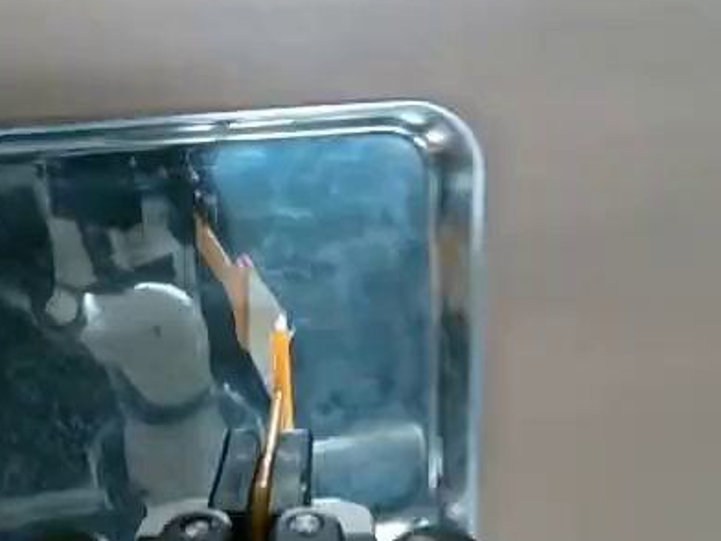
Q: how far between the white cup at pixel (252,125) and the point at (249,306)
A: This image doesn't seem to have a white cup in it.
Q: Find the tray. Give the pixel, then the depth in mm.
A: (458,247), 291 millimetres
